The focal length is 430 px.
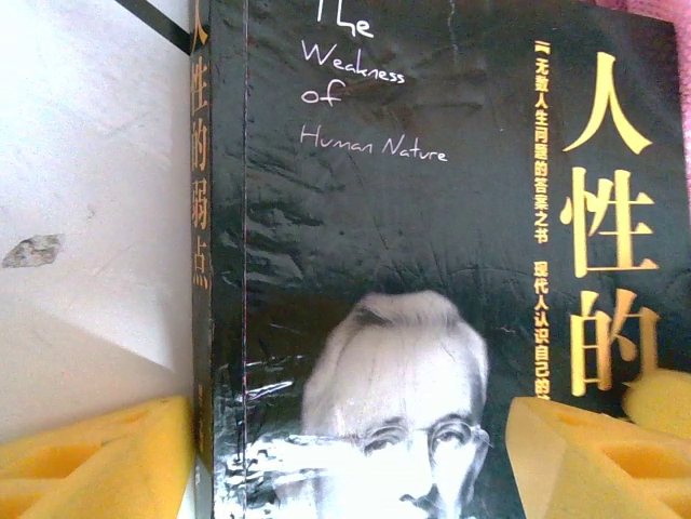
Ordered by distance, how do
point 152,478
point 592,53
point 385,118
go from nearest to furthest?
1. point 152,478
2. point 385,118
3. point 592,53

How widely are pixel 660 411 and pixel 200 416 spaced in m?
0.118

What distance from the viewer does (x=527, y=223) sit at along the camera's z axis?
11.7 centimetres

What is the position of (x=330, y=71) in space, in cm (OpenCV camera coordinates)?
(-0.3, -4.0, 9.0)

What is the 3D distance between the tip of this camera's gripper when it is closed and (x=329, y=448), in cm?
0.9

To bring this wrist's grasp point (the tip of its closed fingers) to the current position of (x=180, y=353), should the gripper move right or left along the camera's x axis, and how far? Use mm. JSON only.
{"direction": "left", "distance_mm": 37}

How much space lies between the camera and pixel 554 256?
120 millimetres

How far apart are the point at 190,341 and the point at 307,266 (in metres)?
0.031

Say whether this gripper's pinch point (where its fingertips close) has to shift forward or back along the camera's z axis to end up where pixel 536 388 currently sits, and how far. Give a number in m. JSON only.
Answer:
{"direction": "forward", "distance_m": 0.023}

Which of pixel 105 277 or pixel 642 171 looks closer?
pixel 105 277

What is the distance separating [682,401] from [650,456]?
0.052m

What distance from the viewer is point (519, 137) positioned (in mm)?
115

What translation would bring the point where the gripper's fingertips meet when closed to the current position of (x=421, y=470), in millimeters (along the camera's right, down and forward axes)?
(18, 17, 11)

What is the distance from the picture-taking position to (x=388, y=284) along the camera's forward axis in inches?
3.91

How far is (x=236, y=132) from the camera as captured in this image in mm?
83

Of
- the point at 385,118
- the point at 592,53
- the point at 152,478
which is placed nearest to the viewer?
the point at 152,478

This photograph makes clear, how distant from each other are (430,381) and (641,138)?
0.329 ft

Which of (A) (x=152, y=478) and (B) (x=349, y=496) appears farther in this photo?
(B) (x=349, y=496)

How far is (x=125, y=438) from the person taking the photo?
7.1cm

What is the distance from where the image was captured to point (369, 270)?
0.317 feet

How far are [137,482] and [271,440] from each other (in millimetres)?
27

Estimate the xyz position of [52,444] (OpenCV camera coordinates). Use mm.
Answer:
(-48, 30, 70)

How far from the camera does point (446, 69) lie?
0.338 feet

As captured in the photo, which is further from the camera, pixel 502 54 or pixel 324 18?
pixel 502 54

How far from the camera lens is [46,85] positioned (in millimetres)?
75

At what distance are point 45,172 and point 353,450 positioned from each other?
8.4cm

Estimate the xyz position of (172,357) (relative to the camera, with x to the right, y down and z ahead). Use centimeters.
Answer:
(-3.7, 2.1, 9.2)
